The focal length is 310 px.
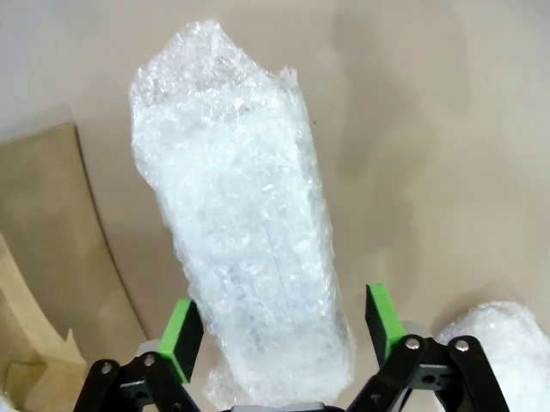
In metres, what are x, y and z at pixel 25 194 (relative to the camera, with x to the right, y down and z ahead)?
(-0.129, -0.008, 0.123)

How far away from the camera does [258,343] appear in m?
0.114

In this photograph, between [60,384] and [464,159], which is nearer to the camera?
[464,159]

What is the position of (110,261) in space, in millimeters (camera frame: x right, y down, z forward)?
(-118, 36, 198)

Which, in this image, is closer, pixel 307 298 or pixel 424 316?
pixel 307 298

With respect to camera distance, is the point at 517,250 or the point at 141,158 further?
the point at 517,250

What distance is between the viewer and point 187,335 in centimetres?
11.8

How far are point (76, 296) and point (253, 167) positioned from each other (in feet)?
0.469

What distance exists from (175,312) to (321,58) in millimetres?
143

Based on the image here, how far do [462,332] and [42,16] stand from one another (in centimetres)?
37.0

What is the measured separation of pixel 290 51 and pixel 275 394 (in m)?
0.170

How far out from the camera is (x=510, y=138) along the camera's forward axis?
0.155 m

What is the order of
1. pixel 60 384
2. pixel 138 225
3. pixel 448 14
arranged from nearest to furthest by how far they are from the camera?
pixel 448 14 → pixel 138 225 → pixel 60 384

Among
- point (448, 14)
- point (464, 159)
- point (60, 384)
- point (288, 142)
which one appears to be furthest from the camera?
point (60, 384)

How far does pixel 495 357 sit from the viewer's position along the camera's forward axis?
0.144 m

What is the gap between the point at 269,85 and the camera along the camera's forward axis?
0.086 metres

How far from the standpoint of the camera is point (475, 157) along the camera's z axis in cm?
16.2

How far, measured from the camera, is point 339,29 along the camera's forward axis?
0.144 meters

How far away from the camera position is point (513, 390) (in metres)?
0.126

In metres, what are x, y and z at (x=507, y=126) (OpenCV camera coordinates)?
(0.144, -0.053, 0.152)

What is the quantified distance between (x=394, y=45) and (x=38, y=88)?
0.761 feet

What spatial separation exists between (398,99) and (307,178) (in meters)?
0.094

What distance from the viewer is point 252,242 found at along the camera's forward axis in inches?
3.97
